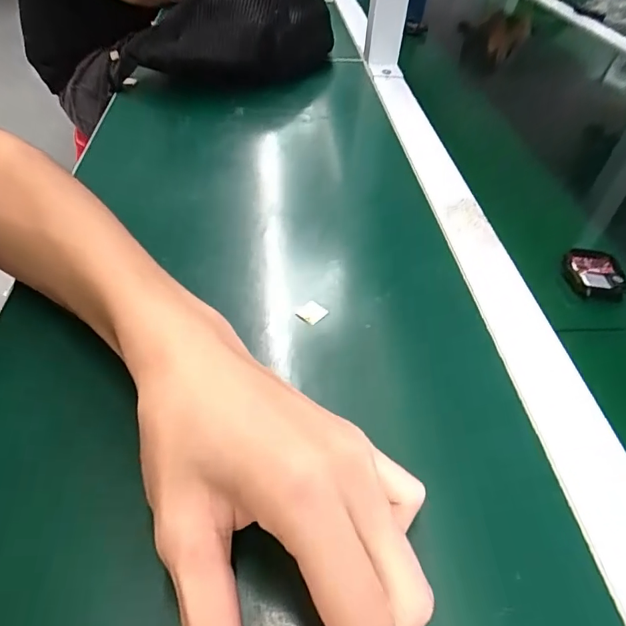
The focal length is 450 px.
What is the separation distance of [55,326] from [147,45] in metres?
0.40

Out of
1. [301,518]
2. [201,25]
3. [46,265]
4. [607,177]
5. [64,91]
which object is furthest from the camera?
[64,91]

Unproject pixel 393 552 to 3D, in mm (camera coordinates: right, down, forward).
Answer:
(26, 78, 147)

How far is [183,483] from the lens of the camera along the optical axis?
0.16 m

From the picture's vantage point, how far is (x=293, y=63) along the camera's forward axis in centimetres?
57.9

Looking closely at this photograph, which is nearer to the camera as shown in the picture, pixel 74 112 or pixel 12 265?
pixel 12 265

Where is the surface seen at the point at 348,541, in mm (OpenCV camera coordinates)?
(11, 69, 137)

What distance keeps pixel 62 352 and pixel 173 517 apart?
0.513 feet

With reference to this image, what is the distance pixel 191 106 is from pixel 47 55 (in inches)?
29.12

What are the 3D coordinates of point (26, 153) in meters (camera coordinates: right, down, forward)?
(-0.185, -0.103, 0.292)

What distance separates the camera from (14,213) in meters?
0.25

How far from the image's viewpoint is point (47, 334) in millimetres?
266

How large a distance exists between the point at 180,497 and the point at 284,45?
1.764ft

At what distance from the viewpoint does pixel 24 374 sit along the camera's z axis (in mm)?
261

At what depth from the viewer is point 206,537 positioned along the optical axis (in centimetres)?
15.4

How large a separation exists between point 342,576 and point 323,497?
2.2 centimetres

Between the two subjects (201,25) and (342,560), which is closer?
(342,560)

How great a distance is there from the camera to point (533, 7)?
4.950 ft

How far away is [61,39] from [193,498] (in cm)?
113.0

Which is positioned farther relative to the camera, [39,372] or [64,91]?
[64,91]

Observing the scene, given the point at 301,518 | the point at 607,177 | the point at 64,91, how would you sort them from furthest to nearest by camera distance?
1. the point at 64,91
2. the point at 607,177
3. the point at 301,518

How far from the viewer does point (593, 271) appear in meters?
0.32

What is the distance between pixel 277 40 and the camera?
521 millimetres
